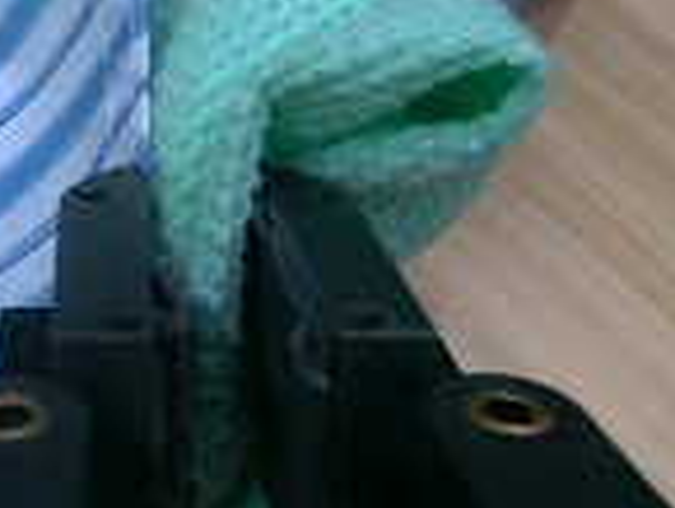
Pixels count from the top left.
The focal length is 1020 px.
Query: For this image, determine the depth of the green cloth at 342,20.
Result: 9.1 centimeters.
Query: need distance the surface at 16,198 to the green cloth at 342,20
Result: 3.9 centimeters.
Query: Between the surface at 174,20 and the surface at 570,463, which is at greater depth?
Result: The surface at 174,20.
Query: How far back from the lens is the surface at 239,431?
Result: 9.3 centimeters.
